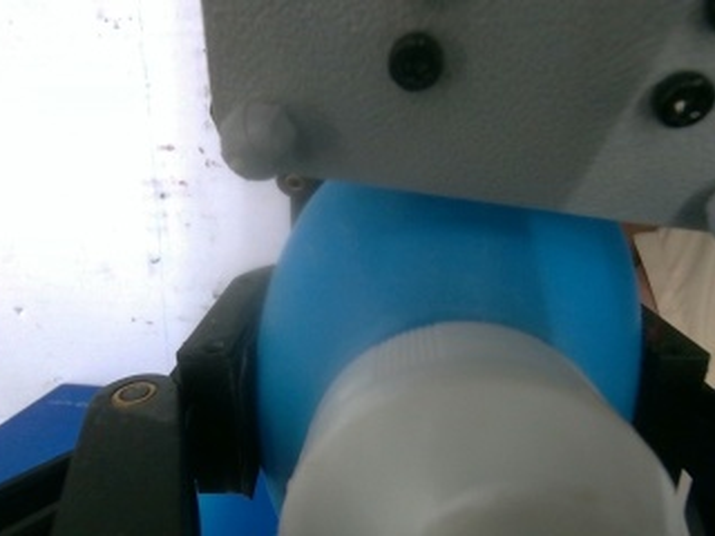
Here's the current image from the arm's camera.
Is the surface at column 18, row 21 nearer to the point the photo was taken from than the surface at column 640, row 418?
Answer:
no
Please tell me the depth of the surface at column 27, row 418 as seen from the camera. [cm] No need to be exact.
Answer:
34 cm
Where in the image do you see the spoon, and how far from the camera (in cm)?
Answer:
no spoon in this image
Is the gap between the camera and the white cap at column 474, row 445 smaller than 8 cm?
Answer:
yes
